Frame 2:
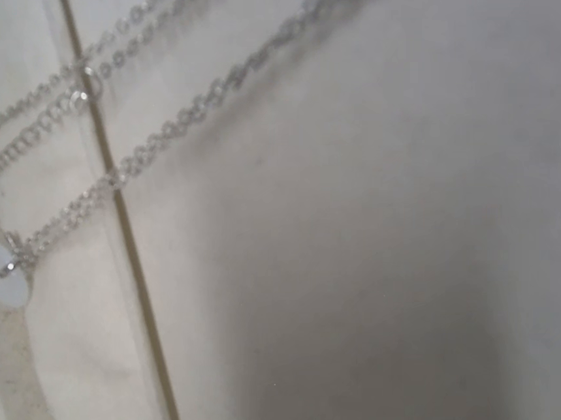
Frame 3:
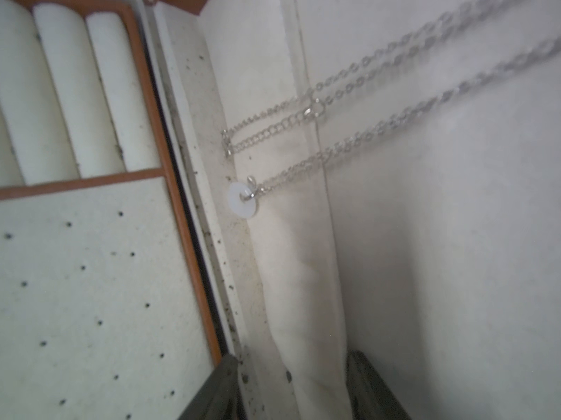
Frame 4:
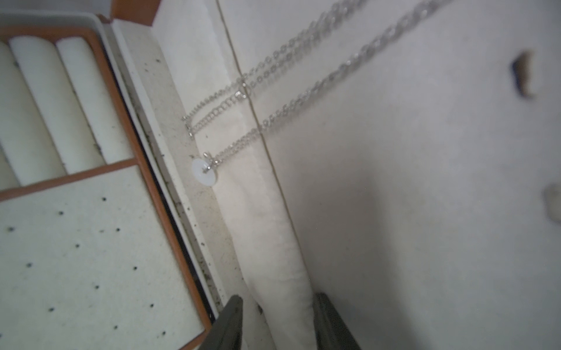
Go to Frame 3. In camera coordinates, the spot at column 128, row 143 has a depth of 9.6 centimetres.
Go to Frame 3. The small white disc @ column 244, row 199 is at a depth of 10.6 centimetres.
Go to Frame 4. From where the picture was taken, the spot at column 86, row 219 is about 8.7 centimetres away.
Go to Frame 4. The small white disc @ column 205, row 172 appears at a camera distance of 10.6 centimetres.
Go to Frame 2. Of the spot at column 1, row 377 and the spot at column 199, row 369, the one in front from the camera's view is the spot at column 199, row 369.
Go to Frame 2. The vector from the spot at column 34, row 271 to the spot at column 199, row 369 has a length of 5.3 centimetres.
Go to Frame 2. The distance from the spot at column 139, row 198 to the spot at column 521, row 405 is 6.0 centimetres.
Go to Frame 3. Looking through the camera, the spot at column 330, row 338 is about 9.3 centimetres away.
